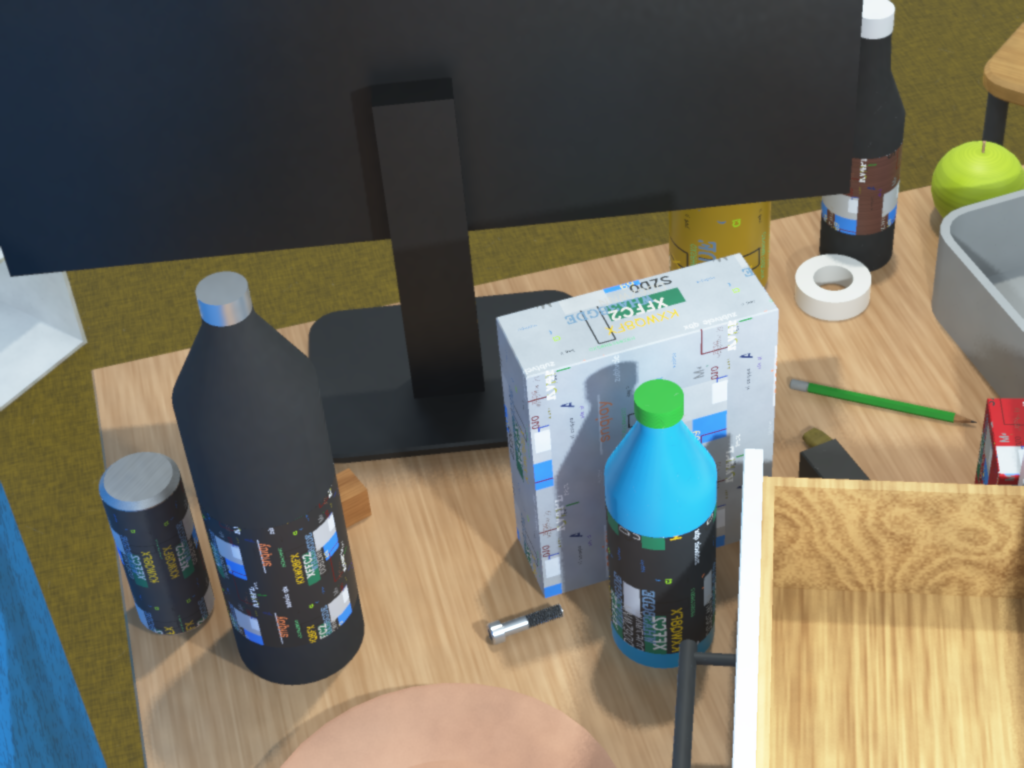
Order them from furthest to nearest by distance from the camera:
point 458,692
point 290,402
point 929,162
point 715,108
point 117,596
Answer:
1. point 929,162
2. point 117,596
3. point 715,108
4. point 458,692
5. point 290,402

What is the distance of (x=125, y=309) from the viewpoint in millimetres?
2867

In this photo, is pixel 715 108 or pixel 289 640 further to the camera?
pixel 715 108

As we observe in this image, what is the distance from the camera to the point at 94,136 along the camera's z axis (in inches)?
49.61

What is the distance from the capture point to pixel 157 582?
4.023ft

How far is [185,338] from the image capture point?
110.49 inches

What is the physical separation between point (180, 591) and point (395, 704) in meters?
0.169

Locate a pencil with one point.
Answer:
[878,402]

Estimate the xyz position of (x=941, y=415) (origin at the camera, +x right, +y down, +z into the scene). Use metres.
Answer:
(0.320, 0.023, 1.365)

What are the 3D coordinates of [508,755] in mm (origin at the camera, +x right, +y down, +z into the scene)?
(-2, 236, 1168)

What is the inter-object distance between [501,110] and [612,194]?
4.37 inches

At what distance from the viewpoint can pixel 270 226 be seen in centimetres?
132.3

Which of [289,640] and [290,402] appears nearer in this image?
[290,402]

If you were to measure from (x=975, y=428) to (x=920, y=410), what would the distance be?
4.2cm

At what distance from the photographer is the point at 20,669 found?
4.671 feet

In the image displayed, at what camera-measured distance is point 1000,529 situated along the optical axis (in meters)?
1.176

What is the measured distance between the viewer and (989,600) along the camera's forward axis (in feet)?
4.003

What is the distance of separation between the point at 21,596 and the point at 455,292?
47.0cm
